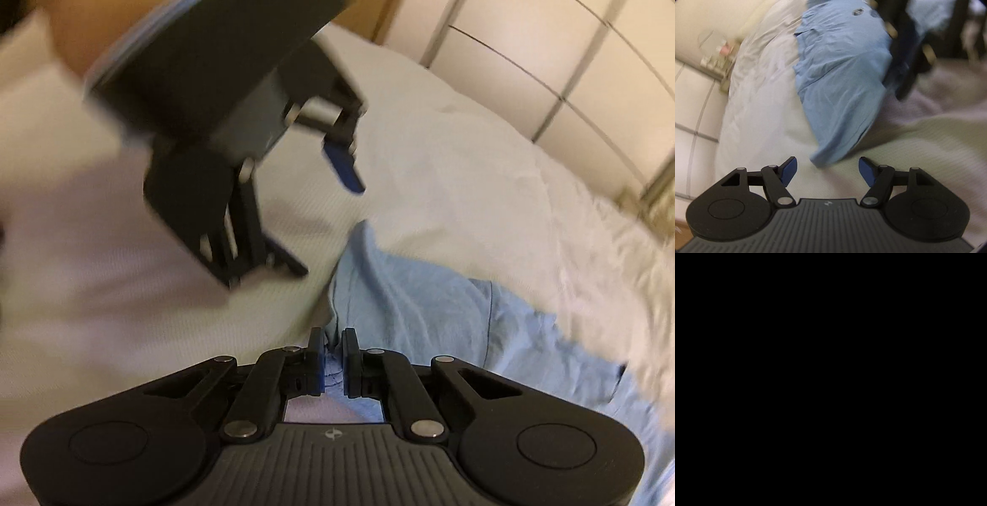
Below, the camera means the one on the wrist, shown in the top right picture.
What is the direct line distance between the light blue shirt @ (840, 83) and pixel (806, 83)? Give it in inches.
3.1in
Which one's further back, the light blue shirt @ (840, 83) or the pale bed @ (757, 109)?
The pale bed
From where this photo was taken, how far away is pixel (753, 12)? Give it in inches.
38.1in
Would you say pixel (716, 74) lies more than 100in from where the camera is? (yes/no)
No
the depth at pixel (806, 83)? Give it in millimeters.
237mm
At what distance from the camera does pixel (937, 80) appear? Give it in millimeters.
108mm
